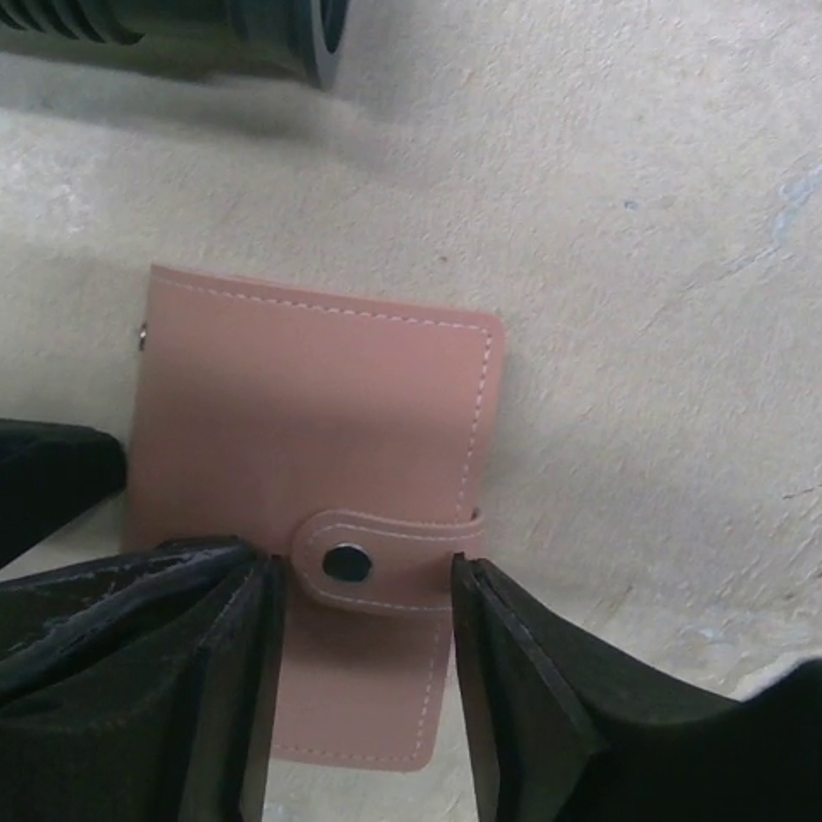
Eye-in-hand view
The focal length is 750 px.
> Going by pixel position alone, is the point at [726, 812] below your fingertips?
Yes.
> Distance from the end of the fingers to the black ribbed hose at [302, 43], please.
The black ribbed hose at [302, 43] is 9.2 cm away.
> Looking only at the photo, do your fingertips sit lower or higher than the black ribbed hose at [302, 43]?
In the photo, the fingertips appear lower than the black ribbed hose at [302, 43].
